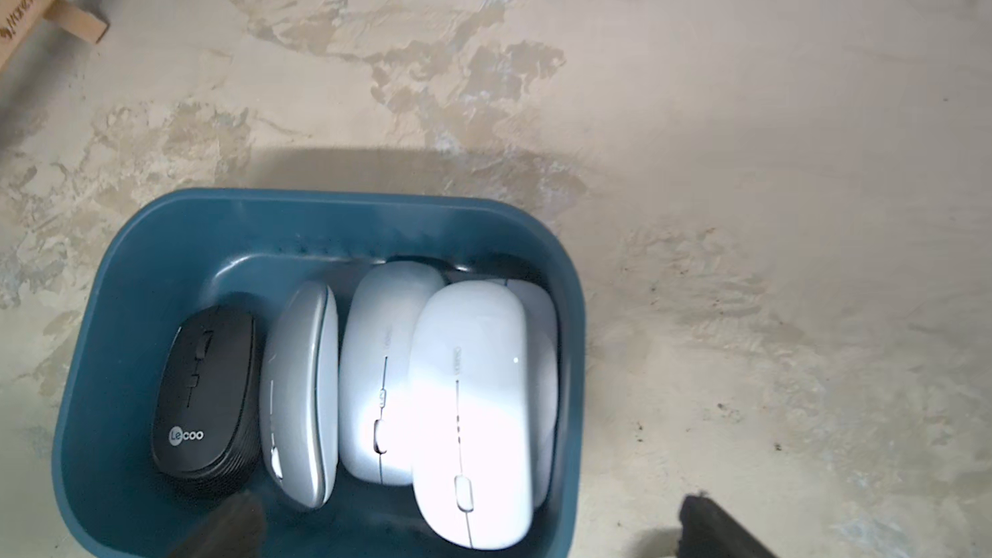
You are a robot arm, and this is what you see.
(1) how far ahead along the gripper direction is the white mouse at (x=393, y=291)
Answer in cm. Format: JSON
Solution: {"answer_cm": 15.4}
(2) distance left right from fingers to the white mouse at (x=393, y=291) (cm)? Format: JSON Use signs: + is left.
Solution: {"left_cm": 4.3}
